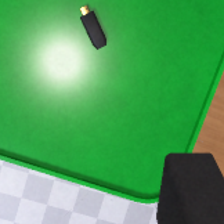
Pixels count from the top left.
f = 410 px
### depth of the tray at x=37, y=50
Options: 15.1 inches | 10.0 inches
15.1 inches

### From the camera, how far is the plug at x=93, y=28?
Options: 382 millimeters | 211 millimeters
382 millimeters

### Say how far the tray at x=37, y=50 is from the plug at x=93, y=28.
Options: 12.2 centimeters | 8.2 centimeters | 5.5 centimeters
5.5 centimeters

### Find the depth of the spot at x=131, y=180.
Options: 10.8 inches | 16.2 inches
16.2 inches

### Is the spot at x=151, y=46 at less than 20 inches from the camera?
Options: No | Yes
Yes

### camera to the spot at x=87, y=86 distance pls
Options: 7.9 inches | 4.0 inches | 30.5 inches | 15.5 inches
15.5 inches

